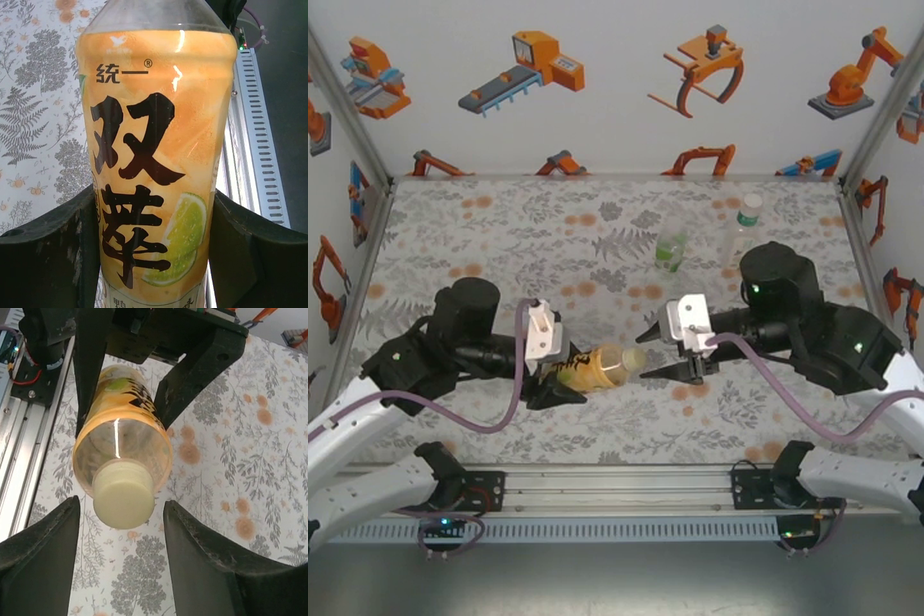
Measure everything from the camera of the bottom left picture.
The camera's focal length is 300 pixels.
the pale cap at pixel (123, 498) fingertip range: 1 cm
